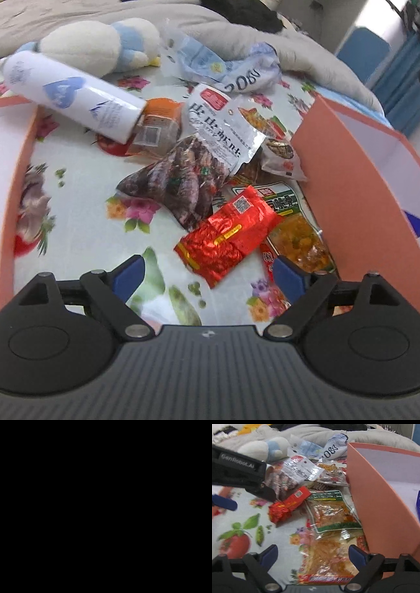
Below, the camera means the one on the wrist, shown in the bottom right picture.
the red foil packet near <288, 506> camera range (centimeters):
28.5
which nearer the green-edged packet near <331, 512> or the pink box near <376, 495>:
pink box
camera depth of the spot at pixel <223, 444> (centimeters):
85.5
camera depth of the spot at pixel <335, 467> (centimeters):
44.5
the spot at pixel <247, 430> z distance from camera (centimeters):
140.2
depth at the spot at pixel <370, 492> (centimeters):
21.0
